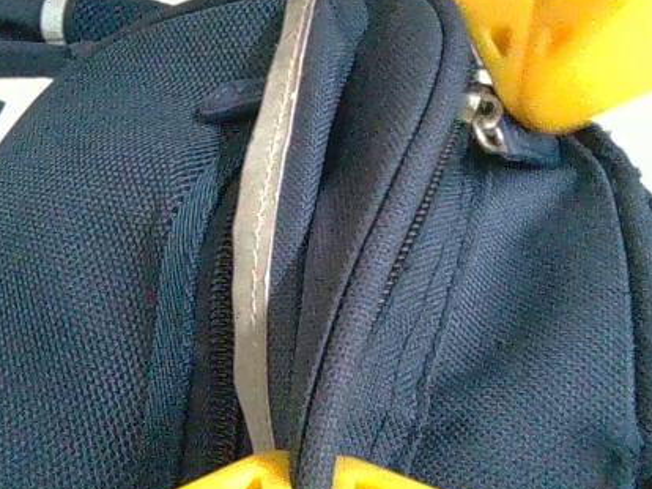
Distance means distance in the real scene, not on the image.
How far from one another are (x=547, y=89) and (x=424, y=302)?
0.05 metres

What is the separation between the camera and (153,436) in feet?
0.42

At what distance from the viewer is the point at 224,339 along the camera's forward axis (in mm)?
126

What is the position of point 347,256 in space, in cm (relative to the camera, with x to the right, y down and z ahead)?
(0.3, 0.2, 9.9)

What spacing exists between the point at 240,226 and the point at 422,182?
3.5cm

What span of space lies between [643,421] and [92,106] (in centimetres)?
14.4

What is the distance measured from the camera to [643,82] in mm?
122

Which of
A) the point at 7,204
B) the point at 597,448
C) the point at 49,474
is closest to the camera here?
the point at 597,448

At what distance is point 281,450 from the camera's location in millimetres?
99

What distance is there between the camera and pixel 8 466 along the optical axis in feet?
0.42

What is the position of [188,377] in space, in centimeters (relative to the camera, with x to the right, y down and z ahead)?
(-2.9, 2.8, 13.0)

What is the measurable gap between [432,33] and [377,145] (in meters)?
0.03

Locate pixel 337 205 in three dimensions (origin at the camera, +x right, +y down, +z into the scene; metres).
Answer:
(0.002, -0.007, 0.112)

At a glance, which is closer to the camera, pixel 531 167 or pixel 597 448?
pixel 597 448

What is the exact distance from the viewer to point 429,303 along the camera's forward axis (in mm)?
120

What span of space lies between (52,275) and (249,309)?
2.44 inches

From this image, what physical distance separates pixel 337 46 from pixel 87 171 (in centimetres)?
7.0

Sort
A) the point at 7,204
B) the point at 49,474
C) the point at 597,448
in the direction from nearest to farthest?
the point at 597,448
the point at 49,474
the point at 7,204

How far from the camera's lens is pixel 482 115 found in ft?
0.41

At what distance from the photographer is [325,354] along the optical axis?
0.298 feet

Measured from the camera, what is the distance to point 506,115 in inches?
4.98

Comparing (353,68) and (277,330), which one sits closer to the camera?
(277,330)

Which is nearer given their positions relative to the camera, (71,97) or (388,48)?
(388,48)
